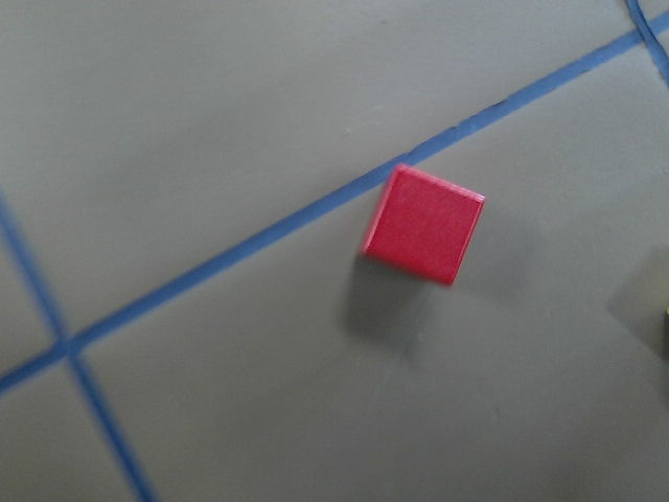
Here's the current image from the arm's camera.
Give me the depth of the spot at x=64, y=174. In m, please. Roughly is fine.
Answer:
0.29
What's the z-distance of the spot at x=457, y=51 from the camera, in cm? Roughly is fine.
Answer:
30
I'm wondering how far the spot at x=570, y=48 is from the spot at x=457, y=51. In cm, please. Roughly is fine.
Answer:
7
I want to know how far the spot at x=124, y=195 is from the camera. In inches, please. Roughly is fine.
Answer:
11
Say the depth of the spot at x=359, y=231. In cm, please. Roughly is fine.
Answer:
29
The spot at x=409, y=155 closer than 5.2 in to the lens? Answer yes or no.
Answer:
no
